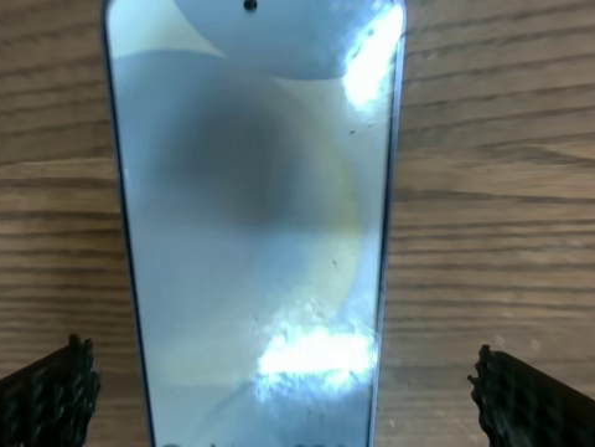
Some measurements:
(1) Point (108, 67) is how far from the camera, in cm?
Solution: 10.2 centimetres.
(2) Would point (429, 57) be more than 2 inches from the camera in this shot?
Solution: Yes.
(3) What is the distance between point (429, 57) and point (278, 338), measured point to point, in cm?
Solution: 9.2 centimetres.
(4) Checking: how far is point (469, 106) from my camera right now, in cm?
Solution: 11.4 centimetres.
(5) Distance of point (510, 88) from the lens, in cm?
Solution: 11.3 centimetres.
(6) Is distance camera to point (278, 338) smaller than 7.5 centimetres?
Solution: No.
